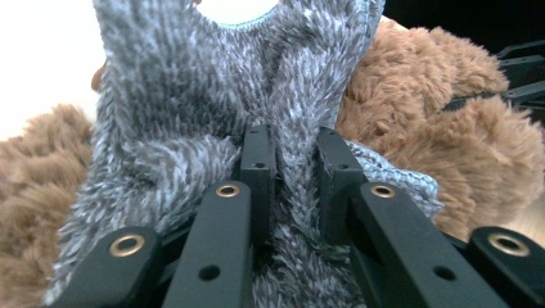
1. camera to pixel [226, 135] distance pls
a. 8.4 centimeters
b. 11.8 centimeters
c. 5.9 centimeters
b
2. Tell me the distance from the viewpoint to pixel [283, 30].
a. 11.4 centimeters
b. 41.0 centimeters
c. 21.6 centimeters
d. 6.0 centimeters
a
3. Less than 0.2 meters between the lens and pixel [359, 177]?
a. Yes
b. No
a
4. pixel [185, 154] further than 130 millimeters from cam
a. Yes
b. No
b
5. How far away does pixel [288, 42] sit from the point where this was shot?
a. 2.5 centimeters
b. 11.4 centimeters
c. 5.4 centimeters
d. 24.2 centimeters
b
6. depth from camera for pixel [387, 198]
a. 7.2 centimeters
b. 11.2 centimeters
a
